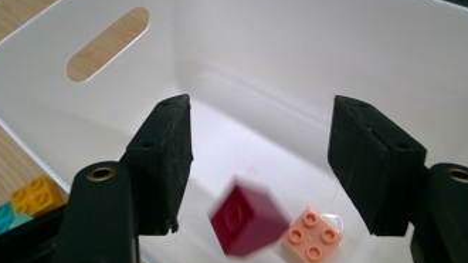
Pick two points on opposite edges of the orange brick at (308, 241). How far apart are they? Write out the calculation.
Real span ≈ 3.4 cm
Opposite edges: (294, 258), (326, 222)
Span in pixels = √((326 − 294)² + (258 − 222)²) = 48 px
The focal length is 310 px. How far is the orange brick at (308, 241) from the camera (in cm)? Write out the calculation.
Distance = focal length × real span / span in pixels = 310 × 3.4 / 48 = 22.0 cm
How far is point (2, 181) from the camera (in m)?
0.297
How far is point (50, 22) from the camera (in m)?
0.198
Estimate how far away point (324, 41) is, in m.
0.228
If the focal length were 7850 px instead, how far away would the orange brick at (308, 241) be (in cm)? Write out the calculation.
Distance = focal length × real span / span in pixels = 7850 × 3.4 / 48 = 556.0 cm
